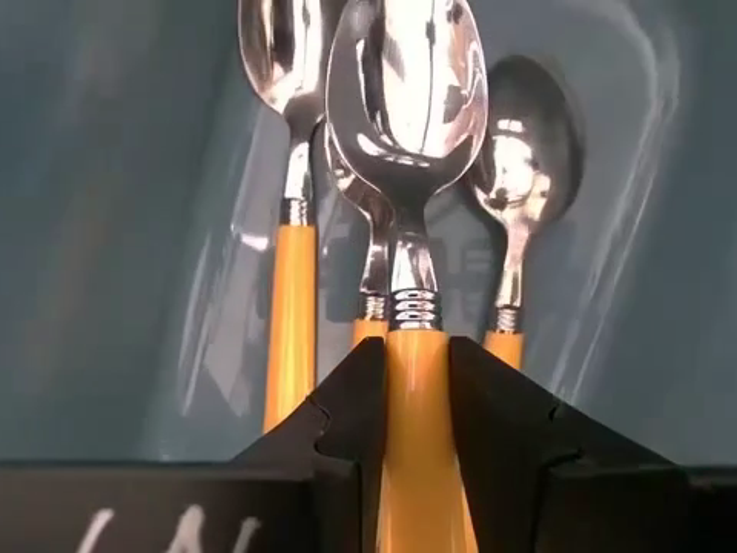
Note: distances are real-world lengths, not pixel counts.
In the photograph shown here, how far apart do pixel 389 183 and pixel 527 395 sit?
0.058 meters

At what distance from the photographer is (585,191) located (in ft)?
0.572

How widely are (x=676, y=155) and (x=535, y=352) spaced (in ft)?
0.274

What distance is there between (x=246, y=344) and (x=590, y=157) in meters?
0.139

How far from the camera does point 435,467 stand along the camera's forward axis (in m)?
0.092

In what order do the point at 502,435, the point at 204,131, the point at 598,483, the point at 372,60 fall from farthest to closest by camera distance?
the point at 204,131
the point at 372,60
the point at 502,435
the point at 598,483

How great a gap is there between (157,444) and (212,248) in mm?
73

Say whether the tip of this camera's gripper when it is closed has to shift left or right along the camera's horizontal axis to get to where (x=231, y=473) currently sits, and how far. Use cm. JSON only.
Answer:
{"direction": "left", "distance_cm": 2.1}

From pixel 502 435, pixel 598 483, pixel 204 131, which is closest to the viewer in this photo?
pixel 598 483

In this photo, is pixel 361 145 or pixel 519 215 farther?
pixel 519 215

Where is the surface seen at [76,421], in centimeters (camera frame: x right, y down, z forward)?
(-8.5, 4.2, 14.3)

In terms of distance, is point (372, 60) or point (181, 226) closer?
point (372, 60)

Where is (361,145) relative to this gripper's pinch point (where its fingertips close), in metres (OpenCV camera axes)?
(-0.013, -0.050, 0.005)

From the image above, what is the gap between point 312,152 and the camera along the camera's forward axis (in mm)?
161

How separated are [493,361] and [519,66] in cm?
11.9

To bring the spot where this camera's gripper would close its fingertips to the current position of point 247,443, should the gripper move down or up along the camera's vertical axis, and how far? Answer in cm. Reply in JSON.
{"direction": "down", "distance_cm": 4.2}

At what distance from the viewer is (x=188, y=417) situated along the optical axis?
0.182 m

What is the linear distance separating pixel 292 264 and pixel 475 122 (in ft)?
0.236

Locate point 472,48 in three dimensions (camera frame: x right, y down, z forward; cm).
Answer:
(2.5, -5.4, 11.8)

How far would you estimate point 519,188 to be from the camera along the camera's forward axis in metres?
0.166

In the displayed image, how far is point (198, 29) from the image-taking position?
14.7cm

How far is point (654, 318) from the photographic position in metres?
0.178

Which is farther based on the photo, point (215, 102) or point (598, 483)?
point (215, 102)

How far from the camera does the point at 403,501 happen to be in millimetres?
91

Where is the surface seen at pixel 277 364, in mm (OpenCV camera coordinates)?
(-29, 28, 160)

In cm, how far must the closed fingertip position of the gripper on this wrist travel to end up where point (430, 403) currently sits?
1.6

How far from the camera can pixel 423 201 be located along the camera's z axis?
0.376ft
